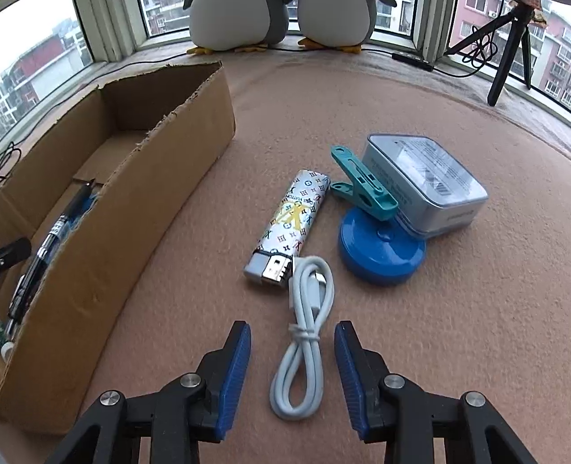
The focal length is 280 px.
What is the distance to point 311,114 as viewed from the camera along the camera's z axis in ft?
0.790

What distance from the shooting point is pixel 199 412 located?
0.064 meters

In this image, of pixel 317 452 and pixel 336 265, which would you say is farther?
pixel 336 265

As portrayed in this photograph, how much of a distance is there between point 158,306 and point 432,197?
0.515ft

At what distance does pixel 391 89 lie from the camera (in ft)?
0.912

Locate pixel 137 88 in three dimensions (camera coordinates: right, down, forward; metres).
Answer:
(-0.139, -0.139, 0.209)

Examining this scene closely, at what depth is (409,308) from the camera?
0.130 m

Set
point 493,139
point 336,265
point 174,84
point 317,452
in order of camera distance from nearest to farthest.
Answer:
point 317,452 → point 336,265 → point 174,84 → point 493,139

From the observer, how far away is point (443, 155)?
164mm

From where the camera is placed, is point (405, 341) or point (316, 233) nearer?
point (405, 341)

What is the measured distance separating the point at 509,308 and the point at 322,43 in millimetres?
440

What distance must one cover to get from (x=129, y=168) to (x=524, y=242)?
0.842 ft

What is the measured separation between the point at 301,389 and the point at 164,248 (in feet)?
0.376

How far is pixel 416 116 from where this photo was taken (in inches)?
9.48

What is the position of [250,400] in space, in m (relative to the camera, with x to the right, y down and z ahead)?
(-0.016, 0.076, 0.108)

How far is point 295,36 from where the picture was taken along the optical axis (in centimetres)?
43.7

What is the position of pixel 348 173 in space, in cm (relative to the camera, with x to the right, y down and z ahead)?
(3.5, -3.4, 15.2)

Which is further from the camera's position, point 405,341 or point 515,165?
point 515,165

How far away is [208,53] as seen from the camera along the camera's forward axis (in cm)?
40.1

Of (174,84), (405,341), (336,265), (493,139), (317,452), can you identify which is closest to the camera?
(317,452)

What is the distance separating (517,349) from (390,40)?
50.7 cm

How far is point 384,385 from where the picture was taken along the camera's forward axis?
7.0cm

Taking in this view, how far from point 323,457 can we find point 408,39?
1.941 feet
